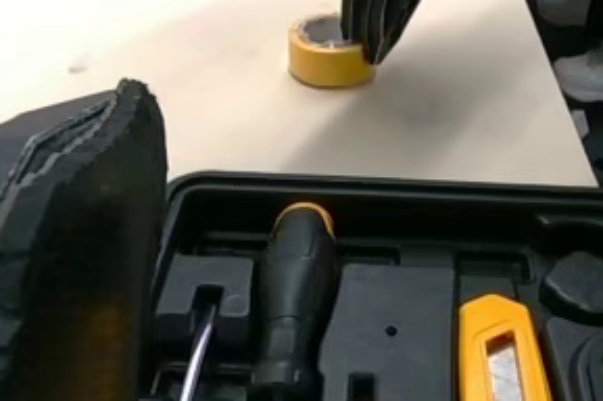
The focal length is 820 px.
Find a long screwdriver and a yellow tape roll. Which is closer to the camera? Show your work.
Long screwdriver: at (297, 274), depth ≈ 26.9 cm
Yellow tape roll: at (324, 61), depth ≈ 40.2 cm
Comparison: 26.9 < 40.2
Closer: long screwdriver
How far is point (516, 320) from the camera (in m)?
0.27
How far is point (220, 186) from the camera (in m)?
0.30
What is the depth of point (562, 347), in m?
0.26
